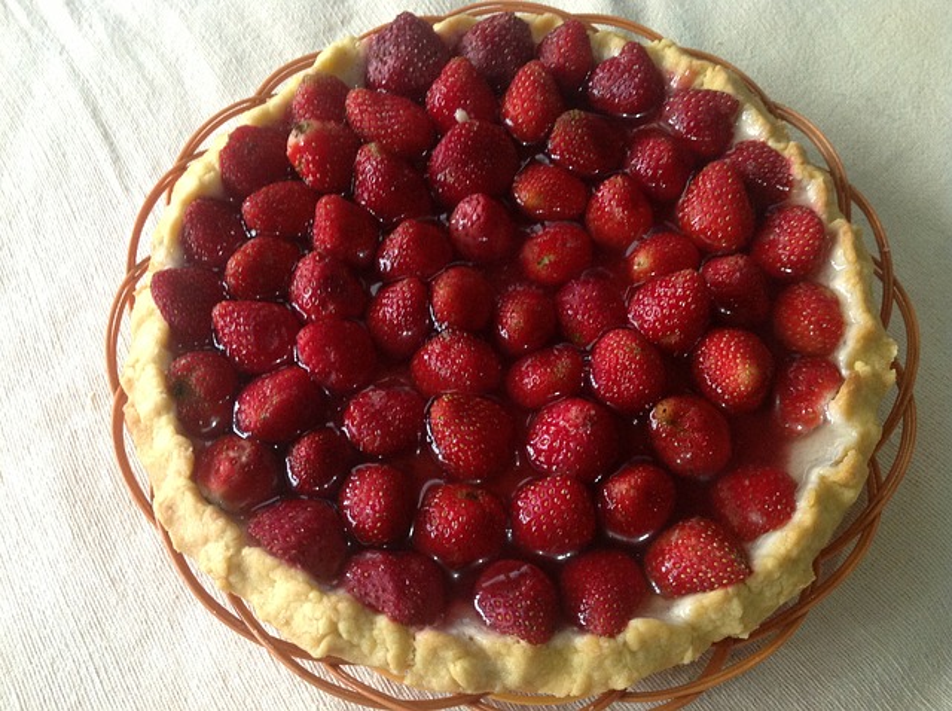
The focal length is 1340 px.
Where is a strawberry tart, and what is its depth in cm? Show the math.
Location: (509, 357)
Opposite edges: (134, 351), (890, 363)
Size in the image = √((890 − 134)² + (363 − 351)²) = 756 px
Actual size ≈ 25.1 cm
Distance from the camera = focal length × actual size ÷ size in the image = 1340 × 25.1 ÷ 756 = 44.5 cm
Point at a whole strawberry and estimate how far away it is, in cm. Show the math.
Location: (695, 560)
Opposite edges: (644, 564), (744, 554)
Size in the image = √((744 − 644)² + (564 − 554)²) = 100 px
Actual size ≈ 3.1 cm
Distance from the camera = focal length × actual size ÷ size in the image = 1340 × 3.1 ÷ 100 = 41.5 cm
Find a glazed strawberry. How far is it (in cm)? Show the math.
Location: (397, 585)
Opposite edges: (345, 567), (445, 603)
Size in the image = √((445 − 345)² + (603 − 567)²) = 106 px
Actual size ≈ 3.3 cm
Distance from the camera = focal length × actual size ÷ size in the image = 1340 × 3.3 ÷ 106 = 41.7 cm
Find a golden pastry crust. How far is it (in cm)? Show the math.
Location: (467, 640)
Opposite edges: (158, 503), (878, 426)
Size in the image = √((878 − 158)² + (503 − 426)²) = 724 px
Actual size ≈ 22.7 cm
Distance from the camera = focal length × actual size ÷ size in the image = 1340 × 22.7 ÷ 724 = 42.0 cm
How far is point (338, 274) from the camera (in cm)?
45.1
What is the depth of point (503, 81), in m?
0.501
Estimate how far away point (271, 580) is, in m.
0.417
